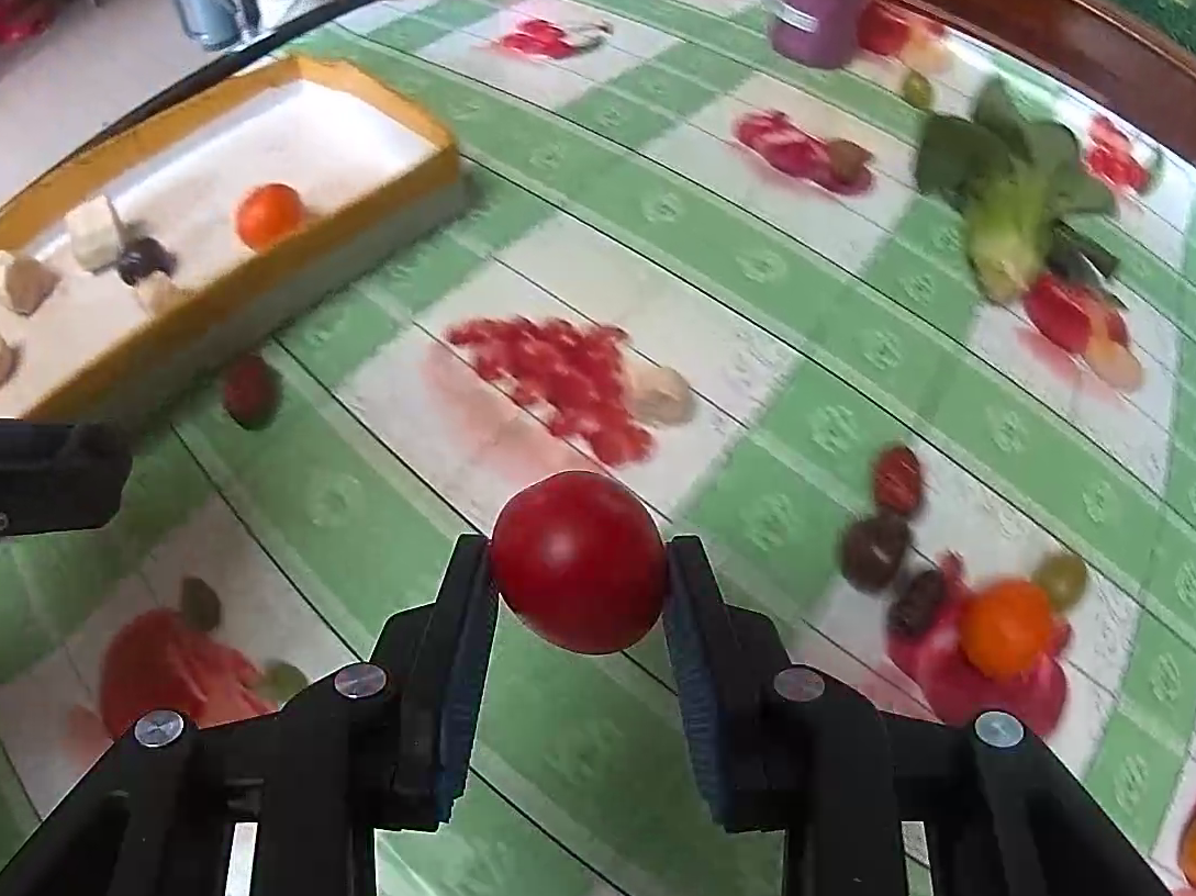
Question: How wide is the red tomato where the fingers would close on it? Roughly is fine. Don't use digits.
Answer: three centimetres

